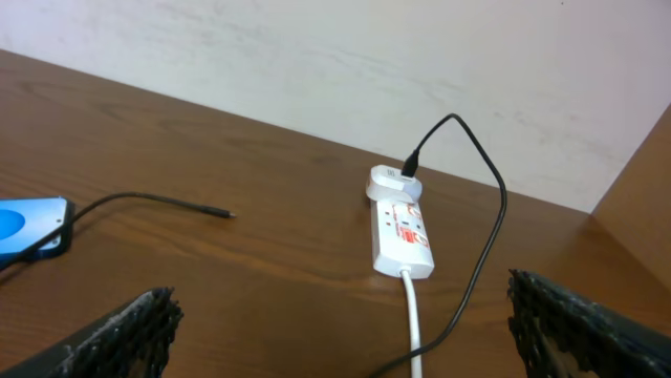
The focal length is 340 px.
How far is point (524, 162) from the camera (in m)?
0.628
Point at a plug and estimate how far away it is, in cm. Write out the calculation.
Pixel: (390, 185)
Edges: (367, 182), (422, 185)
Size in pixels = √((422 - 367)² + (185 - 182)²) = 55 px
True size ≈ 7.1 cm
Depth = focal length × true size / size in pixels = 340 × 7.1 / 55 = 43.9 cm
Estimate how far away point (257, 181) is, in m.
0.442
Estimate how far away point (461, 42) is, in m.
0.532
